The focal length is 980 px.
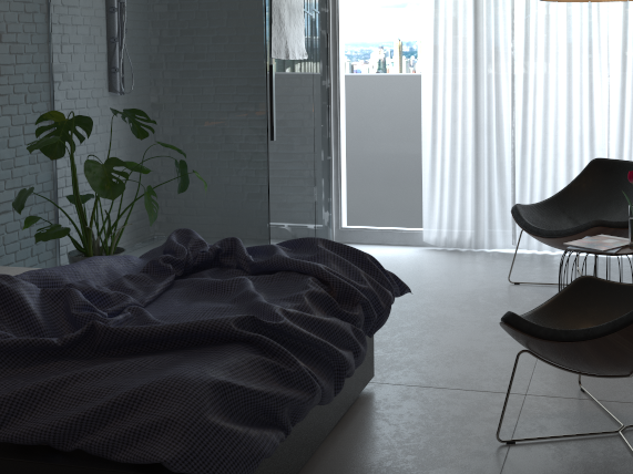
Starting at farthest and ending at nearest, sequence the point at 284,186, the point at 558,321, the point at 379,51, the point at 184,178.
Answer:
the point at 379,51 → the point at 284,186 → the point at 184,178 → the point at 558,321

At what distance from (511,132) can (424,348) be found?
2.30 metres

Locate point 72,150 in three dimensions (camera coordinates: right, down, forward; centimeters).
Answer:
(-129, -47, 526)

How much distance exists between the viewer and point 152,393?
2573 millimetres

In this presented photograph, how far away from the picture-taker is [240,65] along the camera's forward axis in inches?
221

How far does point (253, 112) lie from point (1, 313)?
9.35 ft

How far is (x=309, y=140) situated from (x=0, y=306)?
3.56m

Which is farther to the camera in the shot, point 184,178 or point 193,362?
point 184,178

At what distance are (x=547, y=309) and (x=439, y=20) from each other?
3.14 meters

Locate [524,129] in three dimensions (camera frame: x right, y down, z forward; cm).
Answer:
(135, -70, 624)

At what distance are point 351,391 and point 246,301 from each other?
2.47 feet

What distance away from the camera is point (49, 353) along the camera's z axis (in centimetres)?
288

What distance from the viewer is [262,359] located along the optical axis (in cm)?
279

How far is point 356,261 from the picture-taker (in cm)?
366

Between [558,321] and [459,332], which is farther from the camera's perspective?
[459,332]

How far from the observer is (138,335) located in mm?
2839

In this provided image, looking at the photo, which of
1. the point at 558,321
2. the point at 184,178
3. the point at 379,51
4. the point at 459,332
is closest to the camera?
the point at 558,321

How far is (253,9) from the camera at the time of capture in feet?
18.2

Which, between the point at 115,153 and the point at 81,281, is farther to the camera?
the point at 115,153

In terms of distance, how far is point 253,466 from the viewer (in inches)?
100

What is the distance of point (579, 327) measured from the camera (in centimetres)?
365

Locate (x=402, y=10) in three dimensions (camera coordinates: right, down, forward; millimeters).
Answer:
(585, -1537, 6515)

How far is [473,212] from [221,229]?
174 centimetres
